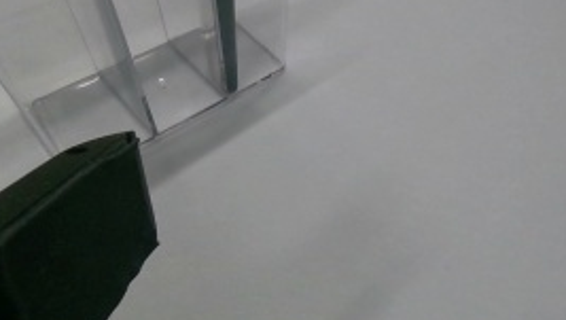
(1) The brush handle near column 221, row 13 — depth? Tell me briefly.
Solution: Somewhere near 21.1 centimetres.
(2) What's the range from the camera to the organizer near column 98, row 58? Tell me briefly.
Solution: Estimated at 19.1 centimetres.
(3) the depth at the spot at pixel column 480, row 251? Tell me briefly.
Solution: Somewhere near 19.9 centimetres.
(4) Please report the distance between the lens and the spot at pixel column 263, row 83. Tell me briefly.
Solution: Approximately 26.4 centimetres.
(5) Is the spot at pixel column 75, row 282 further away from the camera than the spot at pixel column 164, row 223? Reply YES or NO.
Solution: NO
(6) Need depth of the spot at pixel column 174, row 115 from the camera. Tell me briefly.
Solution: 23.8 centimetres, roughly.
